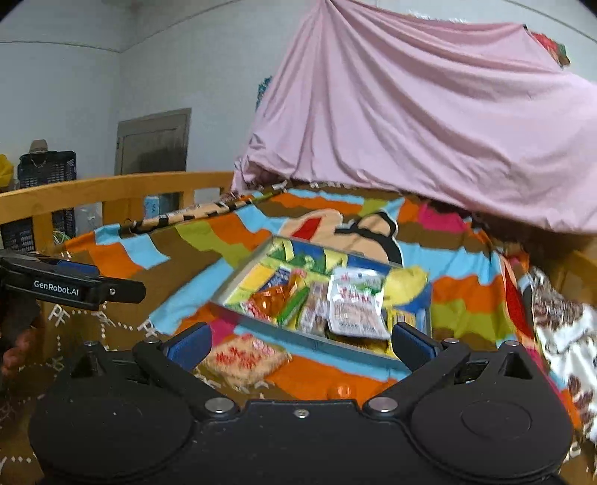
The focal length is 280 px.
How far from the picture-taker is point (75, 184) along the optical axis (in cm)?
42.8

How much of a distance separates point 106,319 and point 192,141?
1393 mm

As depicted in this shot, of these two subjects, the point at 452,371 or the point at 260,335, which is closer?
the point at 452,371

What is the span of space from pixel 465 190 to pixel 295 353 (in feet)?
1.94

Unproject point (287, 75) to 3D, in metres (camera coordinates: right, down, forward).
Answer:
(-0.059, -0.711, 0.927)

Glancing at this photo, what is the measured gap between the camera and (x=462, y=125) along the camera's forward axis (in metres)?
0.62

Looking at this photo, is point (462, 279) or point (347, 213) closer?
point (462, 279)

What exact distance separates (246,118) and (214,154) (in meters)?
0.27

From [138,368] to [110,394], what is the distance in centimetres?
2.4

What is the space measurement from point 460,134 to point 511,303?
1.524 ft

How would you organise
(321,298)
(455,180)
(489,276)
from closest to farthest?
1. (321,298)
2. (489,276)
3. (455,180)

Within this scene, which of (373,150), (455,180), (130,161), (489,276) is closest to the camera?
(489,276)

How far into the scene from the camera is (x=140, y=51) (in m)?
1.46

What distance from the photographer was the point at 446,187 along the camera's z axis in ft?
2.16

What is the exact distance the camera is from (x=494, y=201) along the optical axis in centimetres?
58.8

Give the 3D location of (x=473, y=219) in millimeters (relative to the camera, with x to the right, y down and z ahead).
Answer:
(488, -109, 683)

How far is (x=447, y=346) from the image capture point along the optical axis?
0.08 meters

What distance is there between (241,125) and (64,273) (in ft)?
4.37

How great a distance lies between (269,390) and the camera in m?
0.30

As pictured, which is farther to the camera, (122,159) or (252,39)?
(122,159)

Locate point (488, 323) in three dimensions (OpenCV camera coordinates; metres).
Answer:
(0.343, 0.122, 0.422)

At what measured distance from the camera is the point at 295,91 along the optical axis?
37.24 inches

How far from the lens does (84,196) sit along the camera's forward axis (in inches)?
18.05
